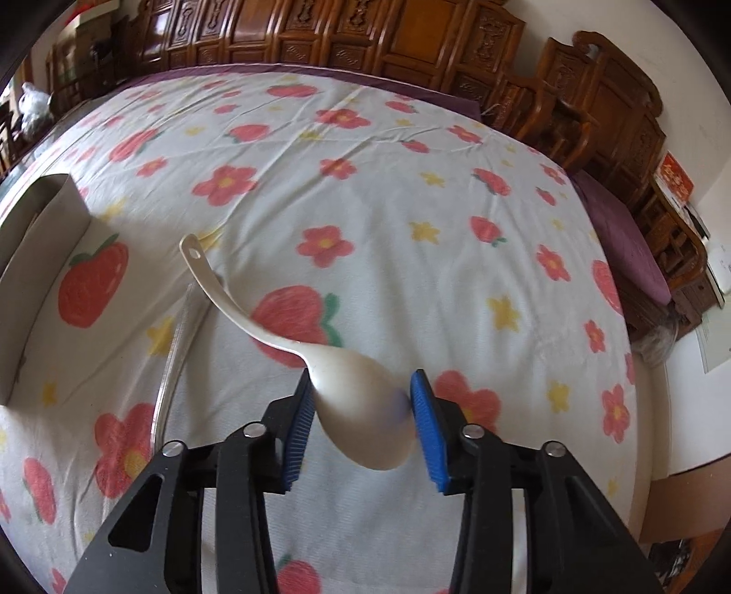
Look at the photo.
How far is pixel (549,175) from me, looking through this camera?
Answer: about 0.345 m
Check whether the distance from the camera to pixel (569,471) is below 0.026 m. Yes or no?
Answer: no
Depth estimate for pixel (590,230), please.
Answer: about 0.291 m
I'd like the distance from the camera to pixel (535,360).
Answer: about 0.168 m
How far back from the lens is pixel (325,366)?
Answer: about 0.118 m
Find the depth of pixel (477,430).
Answer: about 0.073 m
